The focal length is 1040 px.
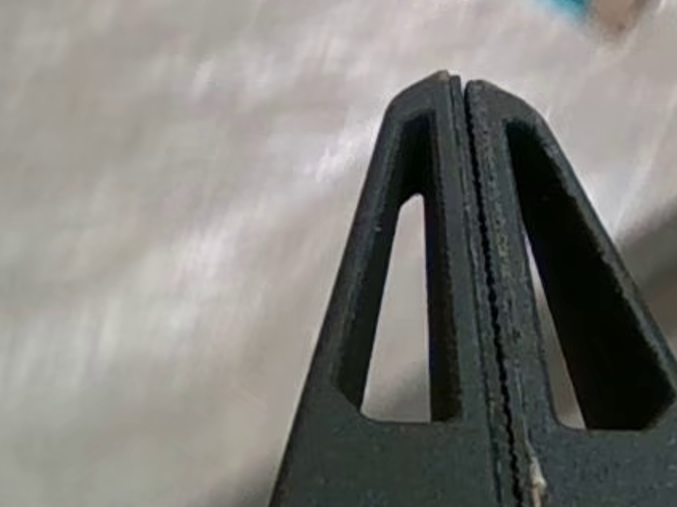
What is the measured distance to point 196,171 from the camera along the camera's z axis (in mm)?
345

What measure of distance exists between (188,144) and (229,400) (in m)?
0.108

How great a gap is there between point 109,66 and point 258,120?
0.062m

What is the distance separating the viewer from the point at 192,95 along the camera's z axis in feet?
1.232

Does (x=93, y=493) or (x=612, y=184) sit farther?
(x=612, y=184)

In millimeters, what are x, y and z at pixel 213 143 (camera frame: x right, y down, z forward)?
(-43, -38, 357)

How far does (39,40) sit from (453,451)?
0.349 metres

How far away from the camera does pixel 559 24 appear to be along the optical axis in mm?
434

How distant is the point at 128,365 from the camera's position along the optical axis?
285mm

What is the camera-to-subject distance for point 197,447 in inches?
10.56

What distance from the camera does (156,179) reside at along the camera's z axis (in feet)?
1.117

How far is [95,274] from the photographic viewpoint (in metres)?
0.308

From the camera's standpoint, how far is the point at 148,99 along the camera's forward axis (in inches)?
14.56

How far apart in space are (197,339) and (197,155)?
0.081 meters

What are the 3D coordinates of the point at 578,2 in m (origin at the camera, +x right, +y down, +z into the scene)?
(0.105, -0.110, 0.441)

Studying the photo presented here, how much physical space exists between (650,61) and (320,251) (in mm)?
183

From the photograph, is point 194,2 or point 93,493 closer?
point 93,493

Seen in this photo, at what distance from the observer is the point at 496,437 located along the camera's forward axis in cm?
7.8

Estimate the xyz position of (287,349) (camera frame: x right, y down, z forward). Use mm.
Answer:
(-14, 26, 294)

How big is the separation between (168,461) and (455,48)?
0.717 ft
